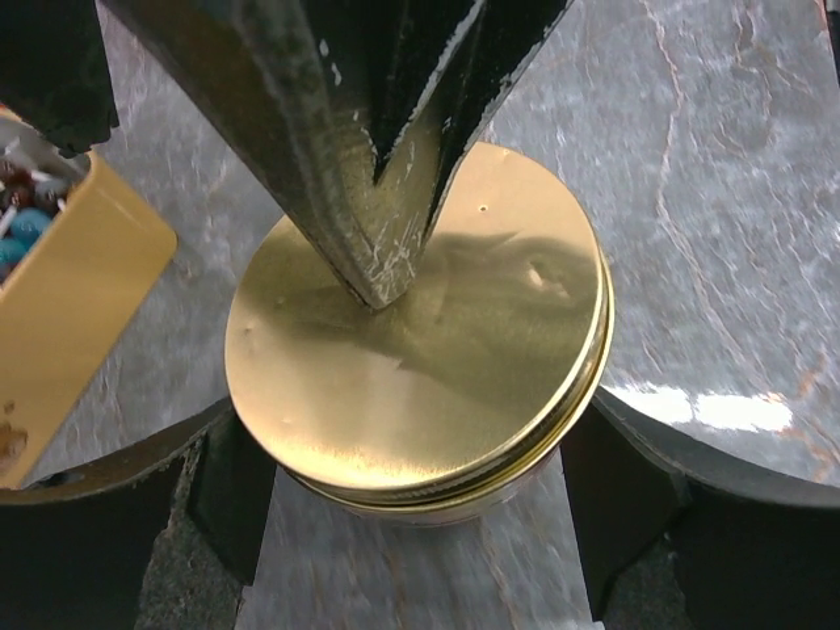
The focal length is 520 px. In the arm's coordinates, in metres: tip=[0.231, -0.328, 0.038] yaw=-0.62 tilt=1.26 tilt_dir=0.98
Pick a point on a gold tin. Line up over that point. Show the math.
Gold tin: at (412, 412)
Spot straight below the gripper: (422, 381)
Gap right in the image ≈ 0.005 m
Gap up in the image ≈ -0.020 m
Image right, in the arm's axes = (cos(yaw), sin(yaw)) = (cos(-0.62), sin(-0.62)) = (0.814, -0.581)
Image up, in the arm's axes = (-sin(yaw), cos(yaw)) = (0.581, 0.814)
Move = gap right × image right + gap up × image up = 0.005 × (0.814, -0.581) + (-0.020) × (0.581, 0.814) = (-0.008, -0.019) m
Goal = tip + move = (0.231, -0.328) + (-0.008, -0.019) = (0.223, -0.347) m
Length of the move = √((-0.008)² + (-0.019)²) = 0.021 m
Lined up before moving (within 0.02 m)? 0.021 ≥ 0.02, so no
